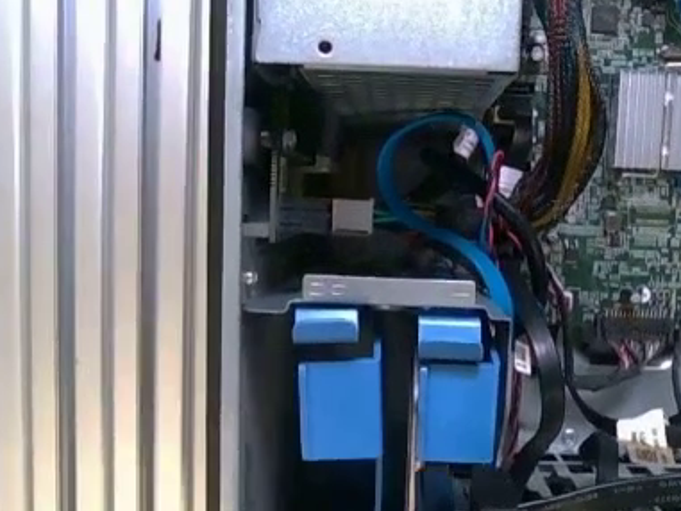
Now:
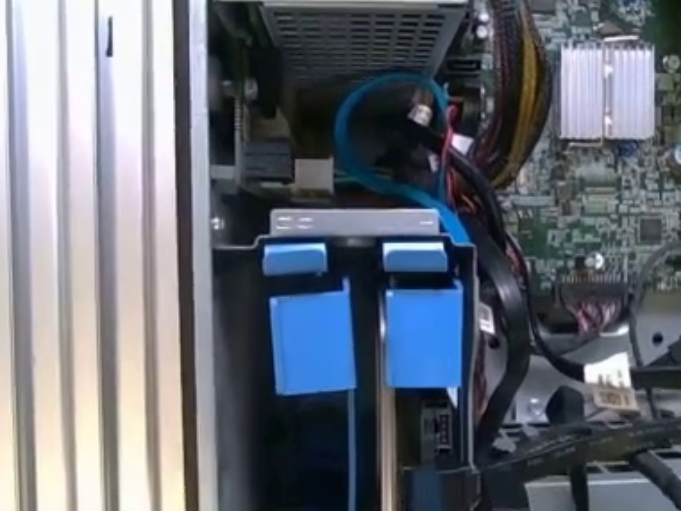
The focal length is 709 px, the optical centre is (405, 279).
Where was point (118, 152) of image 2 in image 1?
[163, 160]
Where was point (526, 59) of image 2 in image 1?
[580, 101]
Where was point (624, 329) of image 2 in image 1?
[667, 364]
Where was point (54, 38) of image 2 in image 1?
[103, 42]
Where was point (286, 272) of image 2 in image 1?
[316, 341]
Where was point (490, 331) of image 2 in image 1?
[527, 372]
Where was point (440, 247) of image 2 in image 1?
[476, 323]
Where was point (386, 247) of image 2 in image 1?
[421, 321]
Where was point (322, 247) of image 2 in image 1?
[354, 316]
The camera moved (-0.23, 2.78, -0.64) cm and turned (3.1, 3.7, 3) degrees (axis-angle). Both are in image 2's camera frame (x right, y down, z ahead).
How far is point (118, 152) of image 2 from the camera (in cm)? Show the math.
In image 1: (163, 160)
Lens distortion: small
Corrected for the turn = (163, 160) rotated by (-3.1, -3.7, -3) degrees = (108, 211)
Disparity in y = 211 - 152 = 59 px
Pixels from centre = 211 - 279 = -68 px
Depth = (focal length * move down - pixels from centre * move ahead) / disparity = (709 * 2.78 - (-68) * (-0.64)) / 59 = (1971.02 - 43.52) / 59 = 1927.5 / 59 = 32.7 cm
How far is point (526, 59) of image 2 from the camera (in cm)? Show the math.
In image 1: (580, 101)
Lens distortion: small
Corrected for the turn = (580, 101) rotated by (-3.1, -3.7, -3) degrees = (522, 136)
Disparity in y = 136 - 59 = 77 px
Pixels from centre = 136 - 279 = -143 px
Depth = (focal length * move down - pixels from centre * move ahead) / disparity = (709 * 2.78 - (-143) * (-0.64)) / 77 = (1971.02 - 91.52) / 77 = 1879.5 / 77 = 24.4 cm
